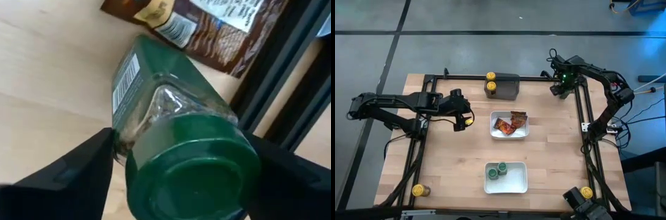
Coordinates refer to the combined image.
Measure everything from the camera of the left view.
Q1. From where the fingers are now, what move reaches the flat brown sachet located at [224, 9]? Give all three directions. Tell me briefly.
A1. The move is 42 mm right, 60 mm up and 70 mm forward.

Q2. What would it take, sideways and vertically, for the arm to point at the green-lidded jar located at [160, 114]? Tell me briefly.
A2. Roughly 5 mm left and 22 mm up.

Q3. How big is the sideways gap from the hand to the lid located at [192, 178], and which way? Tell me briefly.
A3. 3 mm right, approximately.

